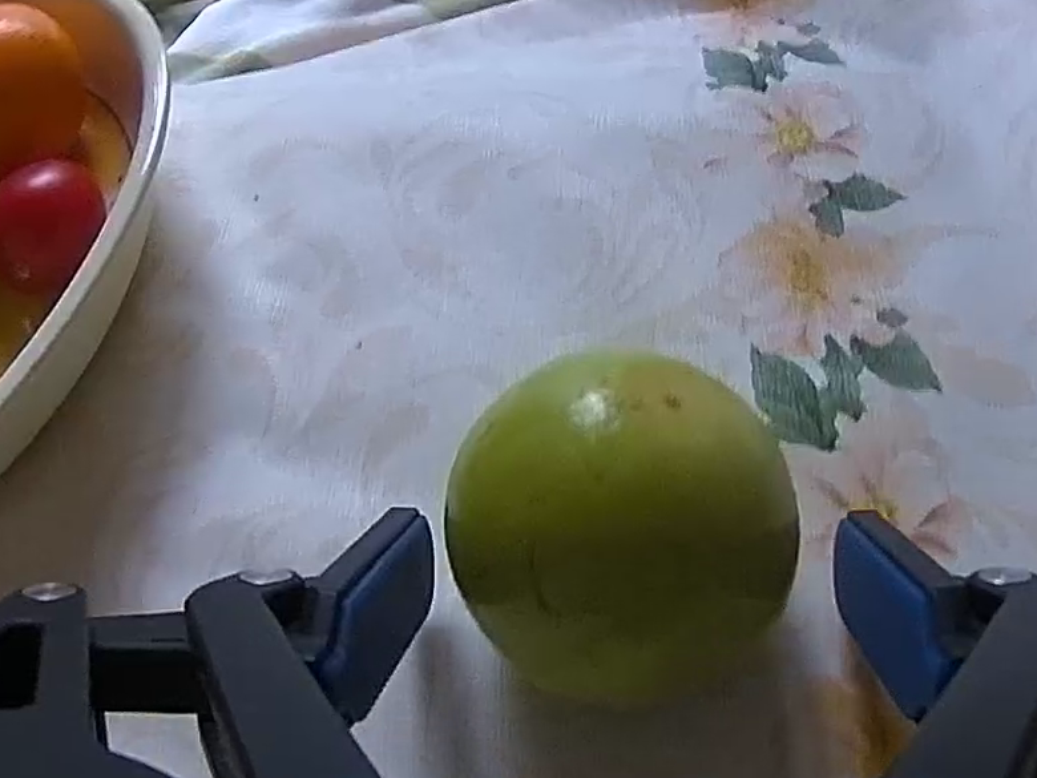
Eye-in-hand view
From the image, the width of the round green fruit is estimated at 4.5 centimeters.
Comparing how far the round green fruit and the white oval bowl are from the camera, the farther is the white oval bowl.
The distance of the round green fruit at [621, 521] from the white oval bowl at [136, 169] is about 13.5 centimeters.
